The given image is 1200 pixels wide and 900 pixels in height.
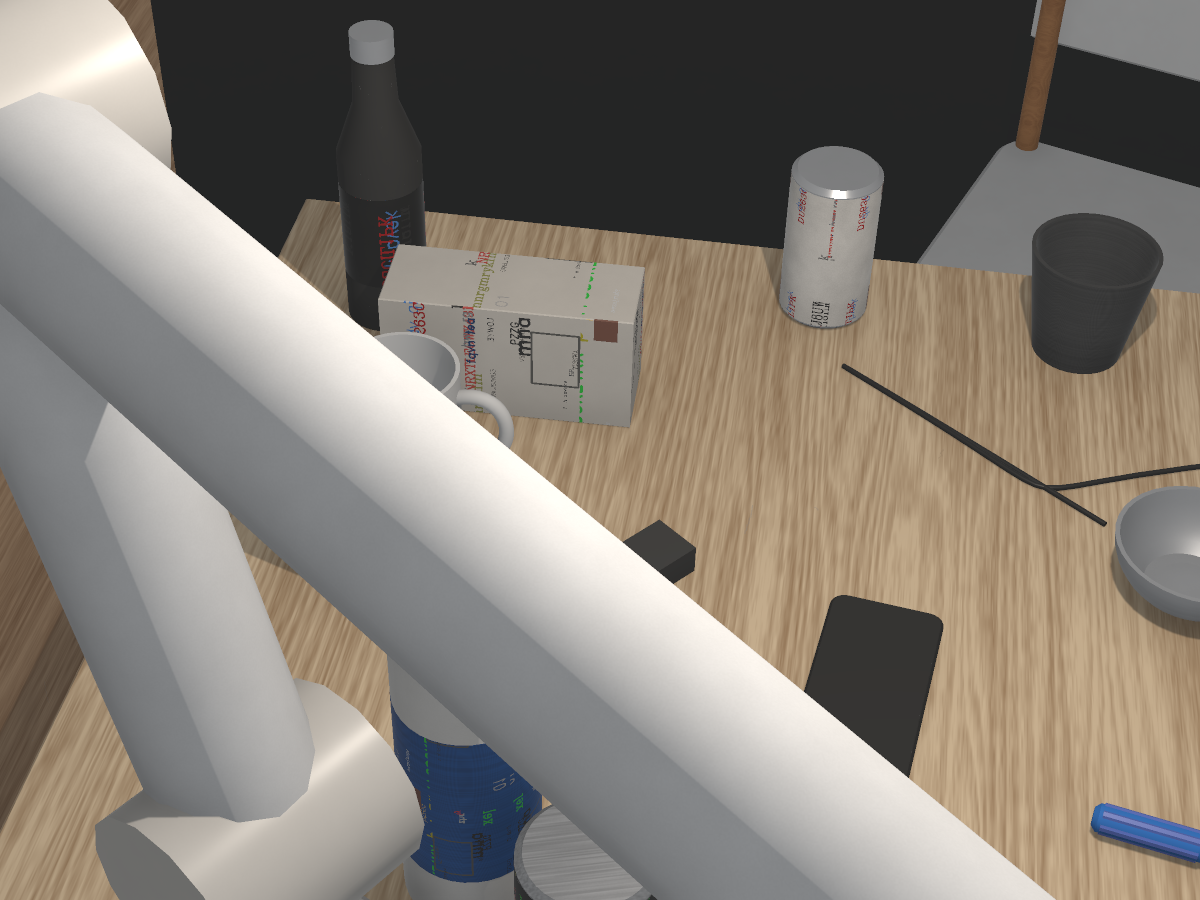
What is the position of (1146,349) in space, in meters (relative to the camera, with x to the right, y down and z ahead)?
(0.403, -0.074, 1.433)

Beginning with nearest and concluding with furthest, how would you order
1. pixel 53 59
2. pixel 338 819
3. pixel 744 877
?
pixel 744 877
pixel 53 59
pixel 338 819

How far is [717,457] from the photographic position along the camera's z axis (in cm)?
133.4

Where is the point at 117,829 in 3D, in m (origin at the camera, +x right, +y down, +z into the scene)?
(-0.212, 0.167, 0.854)

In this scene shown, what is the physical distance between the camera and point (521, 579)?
59.7 centimetres

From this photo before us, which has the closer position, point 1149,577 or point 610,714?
point 610,714

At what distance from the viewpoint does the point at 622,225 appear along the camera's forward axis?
309.1 cm

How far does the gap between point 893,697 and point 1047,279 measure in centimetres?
36.4

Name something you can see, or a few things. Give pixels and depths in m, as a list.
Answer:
- cup (1085, 311): 1.362 m
- box (526, 327): 1.309 m

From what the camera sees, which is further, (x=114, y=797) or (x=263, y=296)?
(x=114, y=797)

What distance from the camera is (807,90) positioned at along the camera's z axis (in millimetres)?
3412

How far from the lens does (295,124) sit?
10.819ft

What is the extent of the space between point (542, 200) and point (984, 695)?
6.779ft

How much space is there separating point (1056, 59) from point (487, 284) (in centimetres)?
243.6

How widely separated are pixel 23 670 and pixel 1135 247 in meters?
0.852

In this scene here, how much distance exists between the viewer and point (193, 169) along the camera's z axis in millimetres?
3189

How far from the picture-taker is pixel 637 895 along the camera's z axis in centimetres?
93.0

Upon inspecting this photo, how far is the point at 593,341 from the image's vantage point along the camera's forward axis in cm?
130.9
